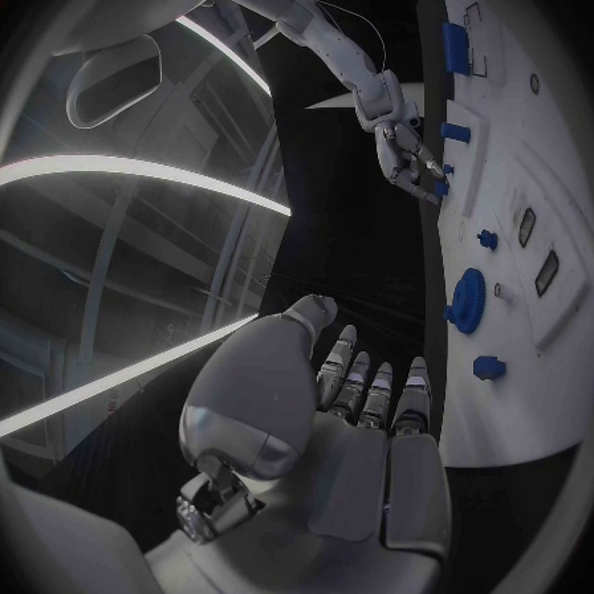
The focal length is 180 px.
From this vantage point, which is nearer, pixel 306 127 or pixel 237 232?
pixel 306 127

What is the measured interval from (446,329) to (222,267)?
2.328m

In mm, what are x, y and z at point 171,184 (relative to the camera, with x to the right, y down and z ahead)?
(-1485, -1093, 1662)

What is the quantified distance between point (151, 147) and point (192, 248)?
113.1 cm

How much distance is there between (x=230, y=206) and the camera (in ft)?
7.429

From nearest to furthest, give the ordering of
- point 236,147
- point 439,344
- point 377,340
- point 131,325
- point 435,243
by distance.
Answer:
1. point 439,344
2. point 435,243
3. point 377,340
4. point 131,325
5. point 236,147

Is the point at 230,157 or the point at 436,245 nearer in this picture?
the point at 436,245

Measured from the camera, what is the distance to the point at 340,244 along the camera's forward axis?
4.189ft

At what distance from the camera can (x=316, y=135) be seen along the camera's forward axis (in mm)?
1247

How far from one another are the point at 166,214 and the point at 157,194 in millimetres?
229

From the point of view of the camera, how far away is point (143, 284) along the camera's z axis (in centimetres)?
162.3

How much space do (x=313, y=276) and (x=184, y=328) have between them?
1.797m

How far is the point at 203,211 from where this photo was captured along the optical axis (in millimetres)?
2024

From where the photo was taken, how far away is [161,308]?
1.814 m

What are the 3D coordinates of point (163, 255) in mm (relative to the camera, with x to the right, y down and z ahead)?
(-1593, -418, 1759)

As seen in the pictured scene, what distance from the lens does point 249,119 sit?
2171mm

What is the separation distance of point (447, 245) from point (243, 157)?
2.759 metres

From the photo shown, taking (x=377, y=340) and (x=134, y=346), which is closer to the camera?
(x=377, y=340)

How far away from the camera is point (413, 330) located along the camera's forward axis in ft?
3.015

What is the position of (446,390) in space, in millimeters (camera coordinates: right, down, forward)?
(208, 101, 182)

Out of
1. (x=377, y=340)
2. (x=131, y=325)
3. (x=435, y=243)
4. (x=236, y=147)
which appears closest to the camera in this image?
(x=435, y=243)

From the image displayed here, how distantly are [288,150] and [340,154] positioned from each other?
17.12 inches

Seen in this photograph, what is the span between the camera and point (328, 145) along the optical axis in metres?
1.251
